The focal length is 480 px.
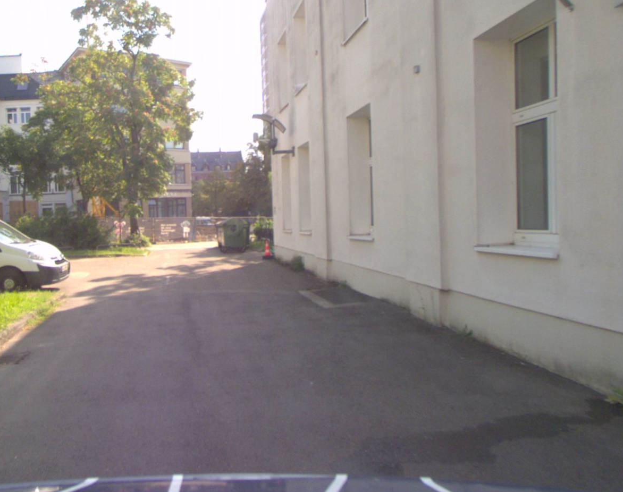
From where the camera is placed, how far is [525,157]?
5.93 meters

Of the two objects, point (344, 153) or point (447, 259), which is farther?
point (344, 153)

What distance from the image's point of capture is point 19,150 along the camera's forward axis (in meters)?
21.7

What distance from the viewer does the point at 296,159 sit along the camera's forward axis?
13293 millimetres

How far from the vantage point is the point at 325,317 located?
7344mm

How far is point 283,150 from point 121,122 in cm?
1372

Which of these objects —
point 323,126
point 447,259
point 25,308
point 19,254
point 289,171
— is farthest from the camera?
point 289,171

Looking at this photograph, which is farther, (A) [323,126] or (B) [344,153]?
(A) [323,126]

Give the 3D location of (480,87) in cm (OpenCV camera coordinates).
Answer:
(168, -168, 578)

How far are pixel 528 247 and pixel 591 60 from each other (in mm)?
2094

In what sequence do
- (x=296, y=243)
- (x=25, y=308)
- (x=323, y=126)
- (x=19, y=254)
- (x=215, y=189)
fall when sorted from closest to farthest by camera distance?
(x=25, y=308) < (x=19, y=254) < (x=323, y=126) < (x=296, y=243) < (x=215, y=189)

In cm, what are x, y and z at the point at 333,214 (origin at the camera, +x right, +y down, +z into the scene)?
(34, -66, 1067)

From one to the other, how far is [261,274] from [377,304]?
458 cm

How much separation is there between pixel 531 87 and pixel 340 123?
4379 mm

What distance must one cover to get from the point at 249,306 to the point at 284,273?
3.92m

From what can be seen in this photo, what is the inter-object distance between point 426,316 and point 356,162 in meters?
3.66

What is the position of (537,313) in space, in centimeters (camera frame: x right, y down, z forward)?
(193, 60, 516)

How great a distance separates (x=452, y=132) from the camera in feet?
20.5

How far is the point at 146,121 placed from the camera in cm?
2302

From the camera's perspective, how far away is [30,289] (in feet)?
29.5

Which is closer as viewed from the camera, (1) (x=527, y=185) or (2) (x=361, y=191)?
(1) (x=527, y=185)

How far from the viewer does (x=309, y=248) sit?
12641 mm

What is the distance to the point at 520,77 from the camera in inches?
229
